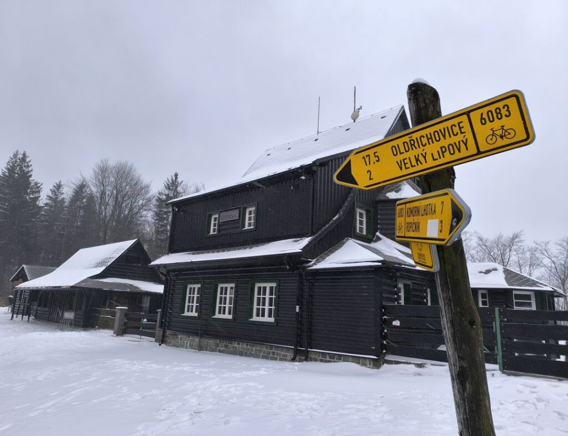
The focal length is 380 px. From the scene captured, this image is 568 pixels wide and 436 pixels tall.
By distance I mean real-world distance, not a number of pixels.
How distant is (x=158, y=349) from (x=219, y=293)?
318 centimetres

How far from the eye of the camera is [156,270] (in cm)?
2955

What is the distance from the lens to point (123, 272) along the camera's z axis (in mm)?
27656

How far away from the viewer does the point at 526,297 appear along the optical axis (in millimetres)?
17375

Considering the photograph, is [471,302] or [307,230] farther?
[307,230]

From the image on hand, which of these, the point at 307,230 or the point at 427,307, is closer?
the point at 427,307

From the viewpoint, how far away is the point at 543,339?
8.24 m

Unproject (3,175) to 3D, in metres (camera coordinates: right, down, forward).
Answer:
(-41.91, -6.34, 56.97)

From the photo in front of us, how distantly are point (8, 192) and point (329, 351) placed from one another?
59967 millimetres

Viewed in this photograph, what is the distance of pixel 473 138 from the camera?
8.42 feet

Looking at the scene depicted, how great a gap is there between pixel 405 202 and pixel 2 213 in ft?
208

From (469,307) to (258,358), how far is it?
12.0 meters

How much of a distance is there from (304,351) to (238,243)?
18.5 ft

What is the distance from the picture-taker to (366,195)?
1580 cm

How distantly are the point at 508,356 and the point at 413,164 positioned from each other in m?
7.72

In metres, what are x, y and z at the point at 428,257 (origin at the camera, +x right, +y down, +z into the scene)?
(1.03, 0.28, 2.71)

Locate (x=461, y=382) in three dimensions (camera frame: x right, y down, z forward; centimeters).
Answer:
(128, 118, 275)

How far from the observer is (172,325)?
1753 cm

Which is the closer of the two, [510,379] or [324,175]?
[510,379]

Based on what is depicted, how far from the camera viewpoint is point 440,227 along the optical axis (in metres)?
2.57

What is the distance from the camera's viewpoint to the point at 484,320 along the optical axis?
913 cm

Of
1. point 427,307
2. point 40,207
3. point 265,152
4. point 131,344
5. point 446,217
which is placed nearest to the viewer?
point 446,217

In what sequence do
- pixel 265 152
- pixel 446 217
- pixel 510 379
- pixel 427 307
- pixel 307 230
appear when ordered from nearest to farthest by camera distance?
pixel 446 217
pixel 510 379
pixel 427 307
pixel 307 230
pixel 265 152
